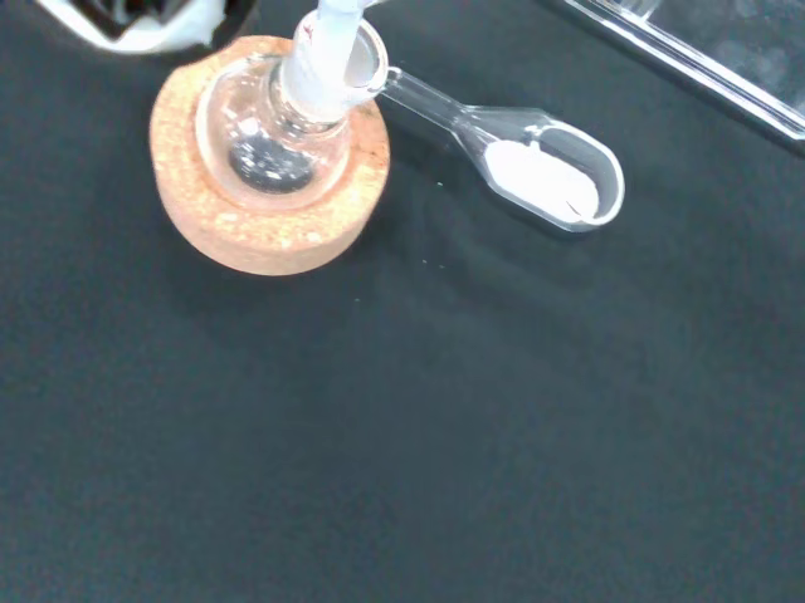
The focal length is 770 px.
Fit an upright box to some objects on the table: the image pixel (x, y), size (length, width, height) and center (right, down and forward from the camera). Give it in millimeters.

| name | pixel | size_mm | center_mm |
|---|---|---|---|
| round cork ring | [305, 239] | [79, 73, 30] | [-48, -47, 271] |

